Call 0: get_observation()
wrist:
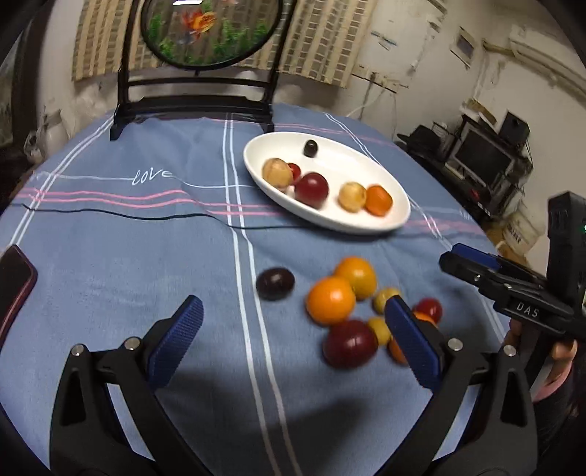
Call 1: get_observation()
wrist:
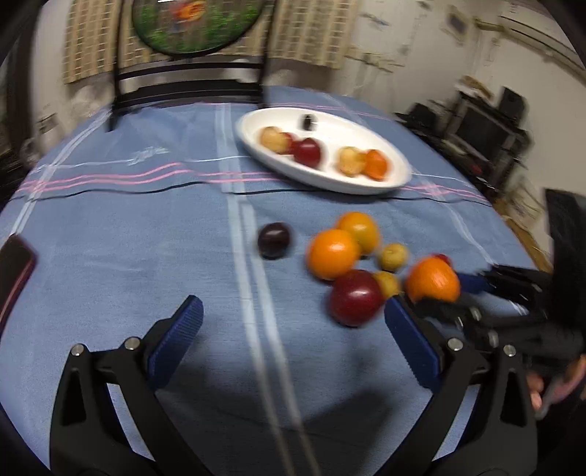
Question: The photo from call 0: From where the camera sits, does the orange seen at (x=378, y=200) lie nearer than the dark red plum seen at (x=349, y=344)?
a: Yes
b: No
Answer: b

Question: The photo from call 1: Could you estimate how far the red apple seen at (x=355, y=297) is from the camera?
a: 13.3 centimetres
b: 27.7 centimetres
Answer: a

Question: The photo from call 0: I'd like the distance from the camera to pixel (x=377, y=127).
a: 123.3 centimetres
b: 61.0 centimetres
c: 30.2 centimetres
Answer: a

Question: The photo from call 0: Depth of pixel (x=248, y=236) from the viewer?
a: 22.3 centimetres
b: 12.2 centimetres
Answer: a

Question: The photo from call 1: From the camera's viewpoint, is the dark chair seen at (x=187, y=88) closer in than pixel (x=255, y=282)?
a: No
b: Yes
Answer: a

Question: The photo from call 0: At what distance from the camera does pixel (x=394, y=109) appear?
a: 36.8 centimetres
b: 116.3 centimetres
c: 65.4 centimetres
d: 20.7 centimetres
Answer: b

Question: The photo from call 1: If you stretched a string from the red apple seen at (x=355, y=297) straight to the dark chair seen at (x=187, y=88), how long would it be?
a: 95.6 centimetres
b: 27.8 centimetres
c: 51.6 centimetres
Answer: c

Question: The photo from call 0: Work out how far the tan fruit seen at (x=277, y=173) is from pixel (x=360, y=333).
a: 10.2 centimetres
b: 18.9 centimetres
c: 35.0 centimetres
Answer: b

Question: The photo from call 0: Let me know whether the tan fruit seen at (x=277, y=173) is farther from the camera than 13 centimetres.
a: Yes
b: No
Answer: a

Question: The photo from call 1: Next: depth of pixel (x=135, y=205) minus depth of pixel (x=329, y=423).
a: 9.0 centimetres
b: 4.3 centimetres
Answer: a

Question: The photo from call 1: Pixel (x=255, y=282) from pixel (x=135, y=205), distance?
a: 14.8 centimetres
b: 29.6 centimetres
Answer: a

